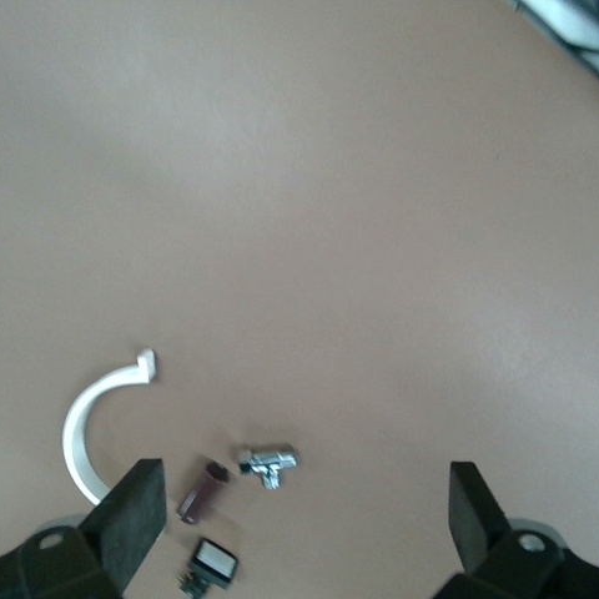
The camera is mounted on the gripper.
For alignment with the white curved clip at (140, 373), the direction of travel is left.
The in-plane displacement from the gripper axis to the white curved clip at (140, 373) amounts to 19 centimetres to the left and 4 centimetres down.
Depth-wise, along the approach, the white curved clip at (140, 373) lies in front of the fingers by 32 centimetres.
